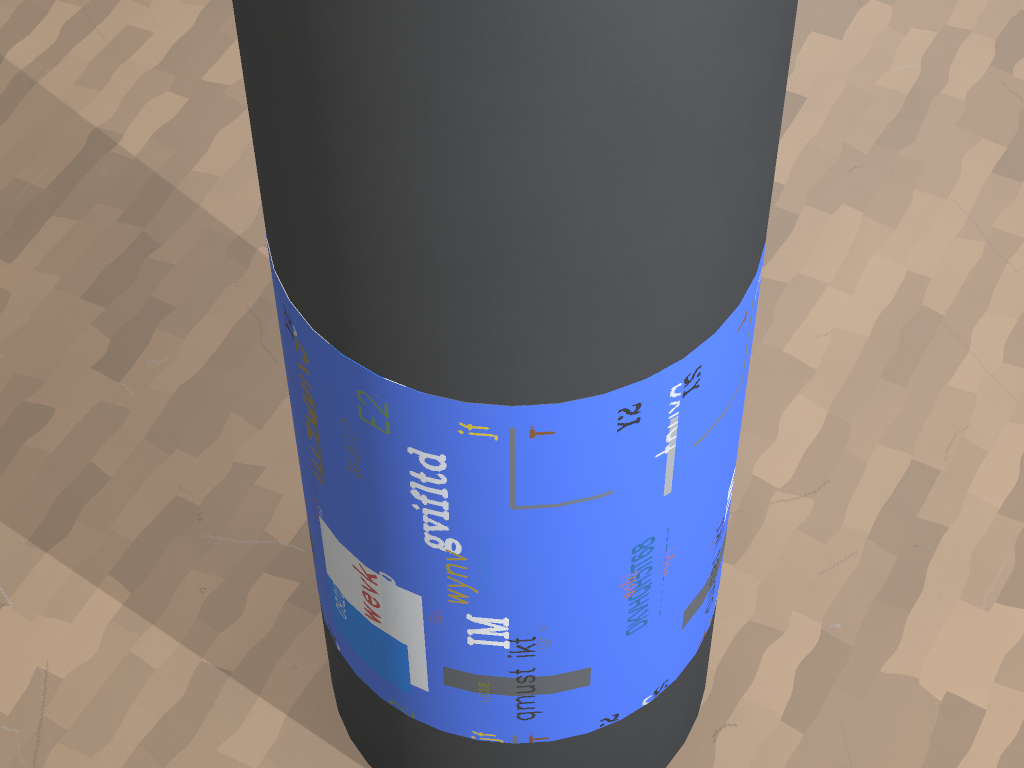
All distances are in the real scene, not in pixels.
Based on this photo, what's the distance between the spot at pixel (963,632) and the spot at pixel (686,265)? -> Approx. 200 mm.
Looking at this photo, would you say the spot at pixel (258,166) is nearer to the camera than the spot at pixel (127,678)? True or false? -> True.
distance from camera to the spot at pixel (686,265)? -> Approx. 328 mm.
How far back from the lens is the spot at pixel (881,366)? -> Approx. 543 mm.
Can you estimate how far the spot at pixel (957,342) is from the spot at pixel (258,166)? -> Approx. 260 mm.
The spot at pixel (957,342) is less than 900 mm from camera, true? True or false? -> True.
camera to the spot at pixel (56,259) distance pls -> Approx. 568 mm.
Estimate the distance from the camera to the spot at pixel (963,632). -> Approx. 494 mm.
